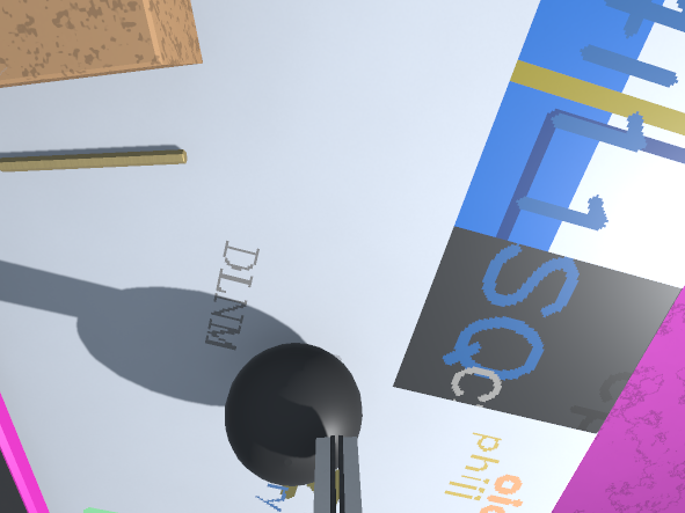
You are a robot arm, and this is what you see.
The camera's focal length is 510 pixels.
Q: Let me know the depth of the ball at [290, 411].
Options: 8.7 cm | 12.8 cm
A: 12.8 cm
Q: Compute the norm of the vector from the spot at pixel [519, 129] to the ball at [290, 411].
Options: 5.3 cm | 9.7 cm | 18.0 cm | 33.2 cm
A: 9.7 cm
Q: distance camera the spot at pixel [412, 297]
Options: 15.6 cm | 8.5 cm
A: 15.6 cm
Q: What's nearer the camera in this picture, the spot at pixel [206, 65] or the spot at pixel [48, 412]?
Options: the spot at pixel [48, 412] | the spot at pixel [206, 65]
A: the spot at pixel [206, 65]
Q: What's the 3D distance the spot at pixel [48, 412] to the spot at pixel [412, 297]?
Options: 12.9 cm | 21.0 cm
A: 12.9 cm
Q: What's the distance between the spot at pixel [224, 512] and the spot at pixel [206, 65]?
Options: 15.6 cm | 10.4 cm
A: 15.6 cm
